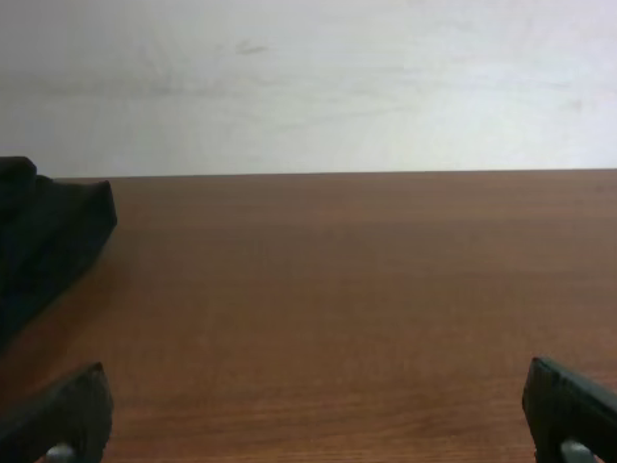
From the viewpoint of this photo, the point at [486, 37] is 54 centimetres away.
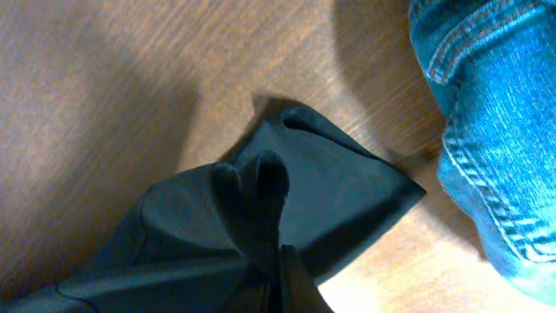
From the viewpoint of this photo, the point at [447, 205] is 22 centimetres away.
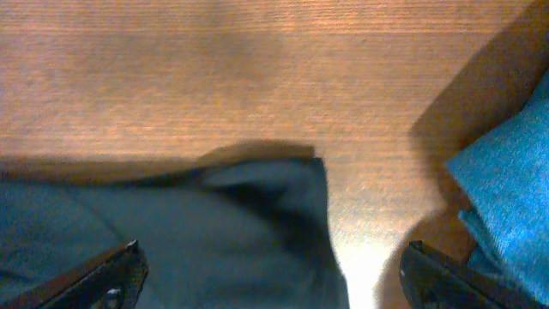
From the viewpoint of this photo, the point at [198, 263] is 17 centimetres away.
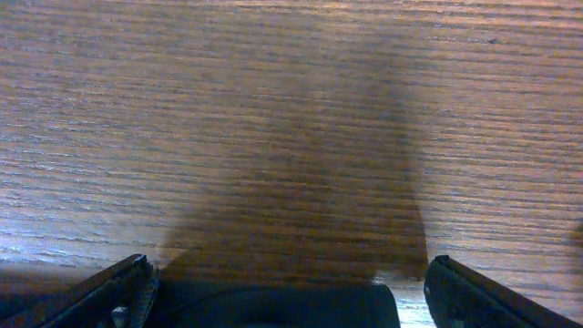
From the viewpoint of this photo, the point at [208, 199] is 10 centimetres away.
